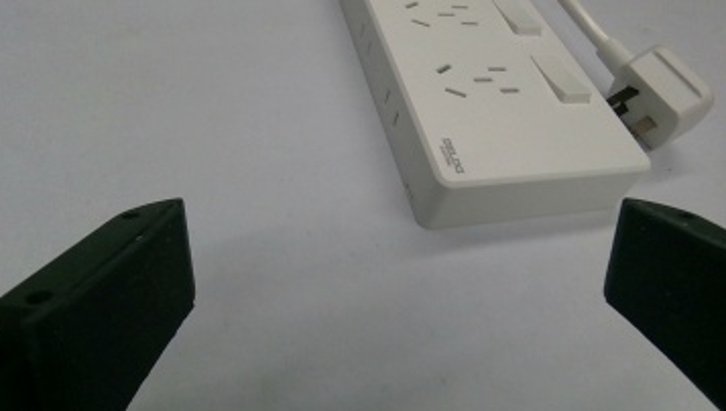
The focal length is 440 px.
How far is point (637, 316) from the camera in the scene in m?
0.087

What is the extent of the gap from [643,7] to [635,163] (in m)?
0.195

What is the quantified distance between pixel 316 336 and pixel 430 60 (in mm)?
114

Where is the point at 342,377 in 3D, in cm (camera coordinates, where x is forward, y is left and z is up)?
(12.1, 0.6, -4.8)

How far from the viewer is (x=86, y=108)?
0.162 meters

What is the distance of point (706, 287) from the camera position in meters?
0.072

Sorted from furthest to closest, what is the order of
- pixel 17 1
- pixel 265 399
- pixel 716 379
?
pixel 17 1
pixel 265 399
pixel 716 379

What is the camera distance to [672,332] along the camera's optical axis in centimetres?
7.9

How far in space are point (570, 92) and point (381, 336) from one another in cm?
11.8

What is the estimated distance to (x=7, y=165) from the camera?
0.143 metres

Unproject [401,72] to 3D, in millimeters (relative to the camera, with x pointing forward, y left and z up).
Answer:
(168, -15, 50)

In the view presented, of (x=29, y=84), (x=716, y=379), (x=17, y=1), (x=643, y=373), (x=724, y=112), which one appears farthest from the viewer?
(x=724, y=112)

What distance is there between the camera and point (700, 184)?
194 mm

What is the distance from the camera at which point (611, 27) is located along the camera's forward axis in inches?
10.37

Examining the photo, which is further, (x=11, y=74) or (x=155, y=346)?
(x=11, y=74)

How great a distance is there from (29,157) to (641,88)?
23.3cm

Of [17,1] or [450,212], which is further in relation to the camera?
[17,1]

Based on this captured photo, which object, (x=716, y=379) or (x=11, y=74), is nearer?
(x=716, y=379)

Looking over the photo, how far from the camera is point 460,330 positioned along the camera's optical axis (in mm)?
135

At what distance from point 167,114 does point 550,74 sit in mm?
151

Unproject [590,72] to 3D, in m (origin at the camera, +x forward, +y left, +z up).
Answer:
(0.230, -0.120, 0.070)

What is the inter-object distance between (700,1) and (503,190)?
28.8cm

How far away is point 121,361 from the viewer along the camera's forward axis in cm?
6.9
